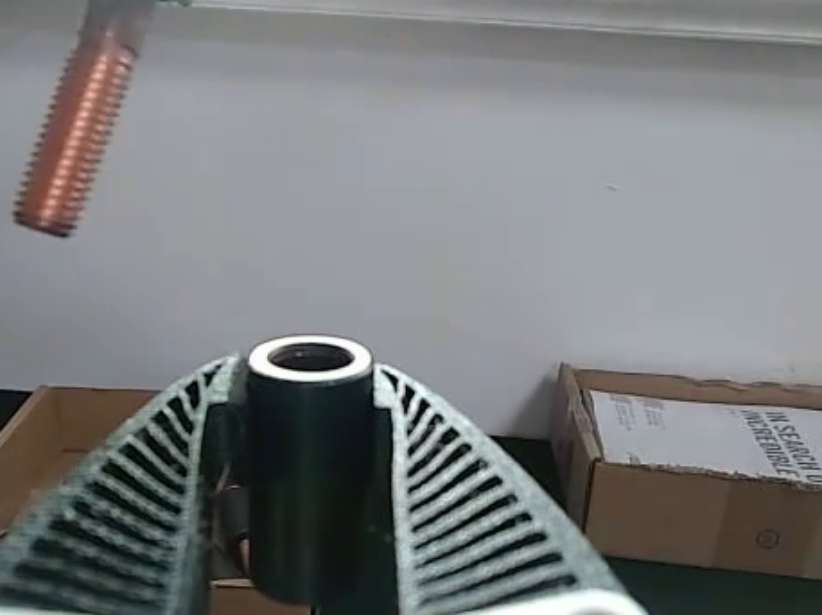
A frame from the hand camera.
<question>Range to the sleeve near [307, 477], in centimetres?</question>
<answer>Roughly 12.0 centimetres.</answer>
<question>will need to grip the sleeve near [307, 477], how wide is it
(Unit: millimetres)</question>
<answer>Roughly 18 millimetres.</answer>
